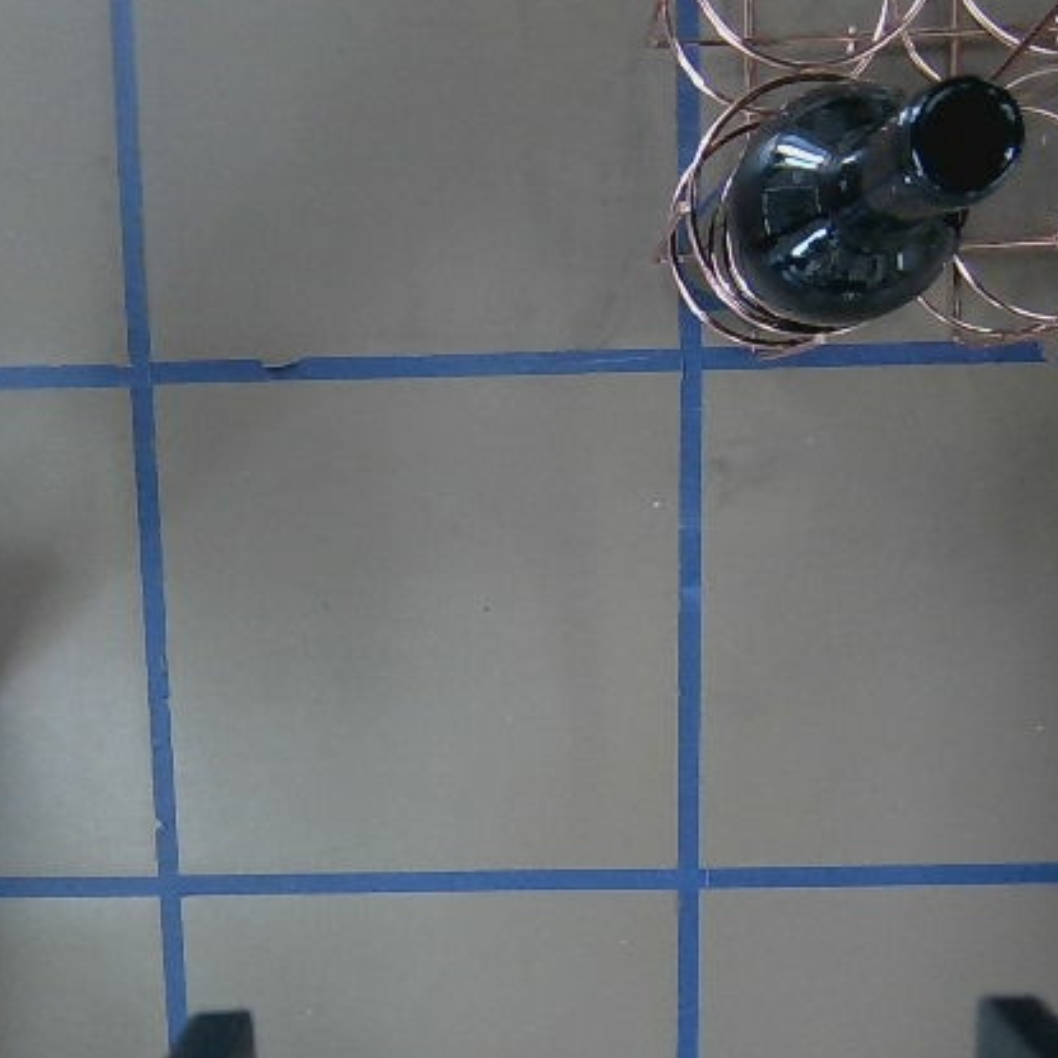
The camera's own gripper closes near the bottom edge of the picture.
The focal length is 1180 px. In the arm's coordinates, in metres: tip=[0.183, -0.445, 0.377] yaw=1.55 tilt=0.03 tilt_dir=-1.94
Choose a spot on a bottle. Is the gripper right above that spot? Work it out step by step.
Bottle: at (852, 187)
Going straight down, the gripper lands at: (575, 652)
Gap right in the picture ≈ 0.073 m
Gap up in the picture ≈ 0.154 m
Picture right, in the arm's axes = (cos(yaw), sin(yaw)) = (cos(1.55), sin(1.55)) = (0.021, 1.000)
Picture up, in the arm's axes = (-sin(yaw), cos(yaw)) = (-1.000, 0.021)
Move = gap right * picture right + gap up * picture up = 0.073 * (0.021, 1.000) + 0.154 * (-1.000, 0.021) = (-0.152, 0.076) m
Target = tip + move = (0.183, -0.445) + (-0.152, 0.076) = (0.031, -0.369) m
Length of the move = sqrt((-0.152)^2 + 0.076^2) = 0.170 m
Lined up (within 0.02 m)? 0.170 >= 0.02, so no
